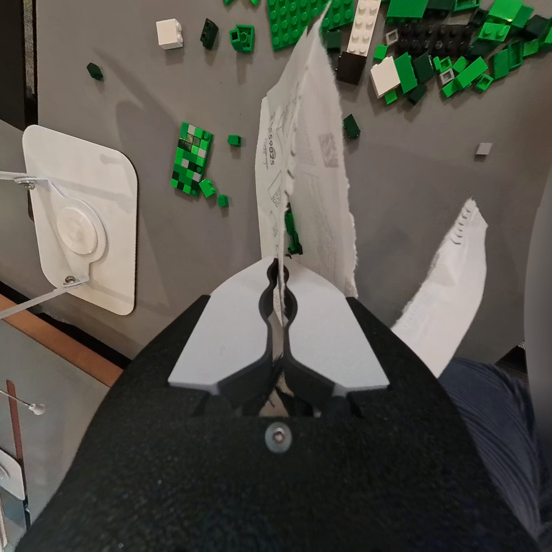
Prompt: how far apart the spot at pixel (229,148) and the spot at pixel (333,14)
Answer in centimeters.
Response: Approximately 12.8 cm.

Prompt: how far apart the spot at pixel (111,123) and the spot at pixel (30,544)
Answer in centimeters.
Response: Approximately 33.6 cm.

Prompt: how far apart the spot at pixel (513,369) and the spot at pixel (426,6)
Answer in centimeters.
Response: Approximately 33.7 cm.

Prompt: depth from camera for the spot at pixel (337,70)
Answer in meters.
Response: Approximately 0.184 m.

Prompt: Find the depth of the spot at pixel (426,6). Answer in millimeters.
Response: I'd estimate 160 mm.

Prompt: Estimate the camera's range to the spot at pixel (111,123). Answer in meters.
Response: I'd say 0.256 m.

